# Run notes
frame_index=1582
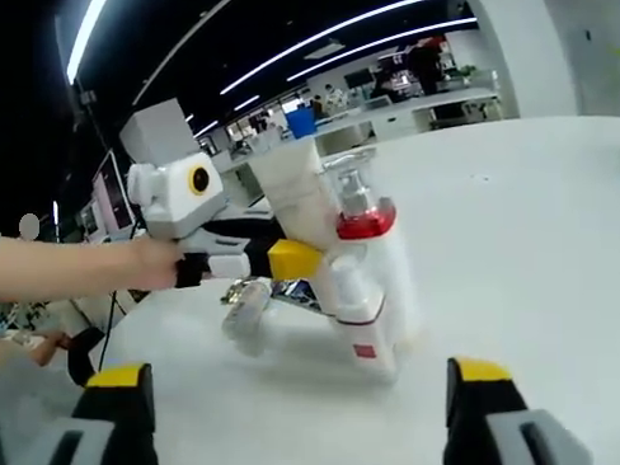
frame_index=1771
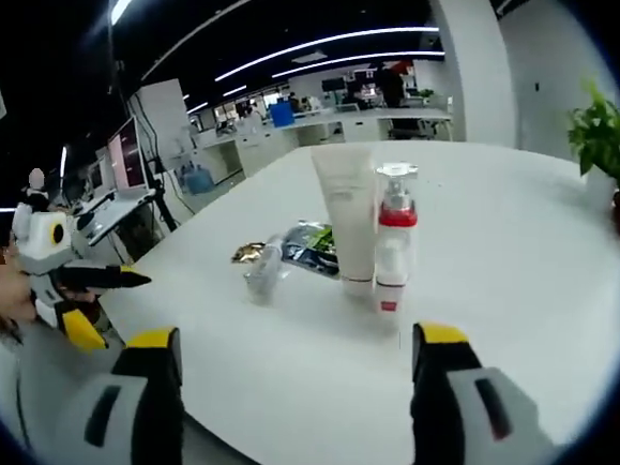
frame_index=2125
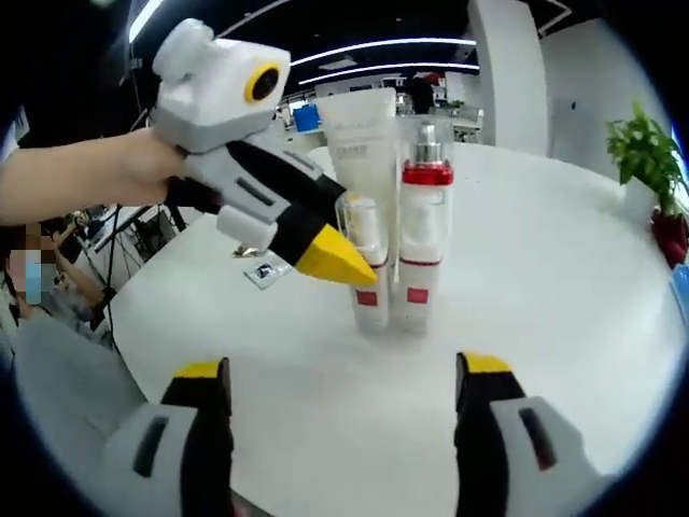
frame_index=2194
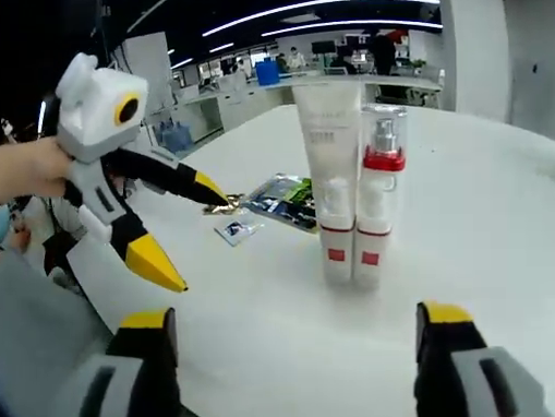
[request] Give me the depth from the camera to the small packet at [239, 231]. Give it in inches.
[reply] roughly 13.1 inches
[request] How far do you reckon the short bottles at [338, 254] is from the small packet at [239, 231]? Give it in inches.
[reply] roughly 7.0 inches
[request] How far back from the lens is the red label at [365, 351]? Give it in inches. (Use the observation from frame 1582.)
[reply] roughly 6.5 inches
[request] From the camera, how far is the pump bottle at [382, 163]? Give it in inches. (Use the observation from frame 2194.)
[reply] roughly 6.7 inches
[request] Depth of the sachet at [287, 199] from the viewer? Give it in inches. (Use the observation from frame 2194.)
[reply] roughly 14.9 inches
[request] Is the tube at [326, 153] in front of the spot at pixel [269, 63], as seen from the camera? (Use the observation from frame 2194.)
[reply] yes
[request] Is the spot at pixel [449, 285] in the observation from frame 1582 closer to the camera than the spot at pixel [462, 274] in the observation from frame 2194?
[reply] no
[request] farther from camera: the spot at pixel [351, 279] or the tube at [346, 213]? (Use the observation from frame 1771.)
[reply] the spot at pixel [351, 279]
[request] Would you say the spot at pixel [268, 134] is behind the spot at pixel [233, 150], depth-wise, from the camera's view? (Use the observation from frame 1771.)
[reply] no
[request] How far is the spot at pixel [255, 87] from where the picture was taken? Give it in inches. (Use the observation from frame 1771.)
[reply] roughly 185.0 inches
